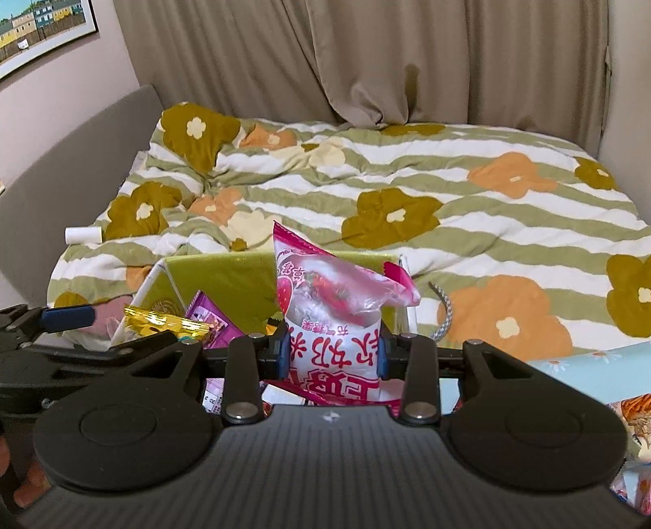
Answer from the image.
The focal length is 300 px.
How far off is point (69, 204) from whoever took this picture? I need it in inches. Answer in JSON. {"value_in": 31.5}
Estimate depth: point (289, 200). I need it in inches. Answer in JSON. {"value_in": 33.1}
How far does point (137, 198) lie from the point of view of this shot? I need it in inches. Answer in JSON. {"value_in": 34.2}
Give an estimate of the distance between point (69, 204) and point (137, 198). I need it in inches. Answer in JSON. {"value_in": 12.3}
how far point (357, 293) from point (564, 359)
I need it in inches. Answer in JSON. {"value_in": 12.6}
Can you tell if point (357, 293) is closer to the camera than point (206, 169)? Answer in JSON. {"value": true}
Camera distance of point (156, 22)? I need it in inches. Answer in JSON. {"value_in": 36.3}
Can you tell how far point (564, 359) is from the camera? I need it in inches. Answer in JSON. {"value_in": 10.2}
